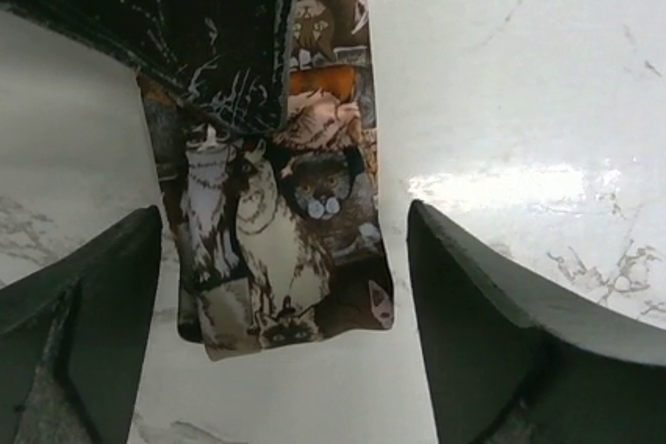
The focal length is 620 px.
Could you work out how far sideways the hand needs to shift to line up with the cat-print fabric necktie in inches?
left: 0.1in
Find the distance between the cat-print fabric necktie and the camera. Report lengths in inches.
5.5in
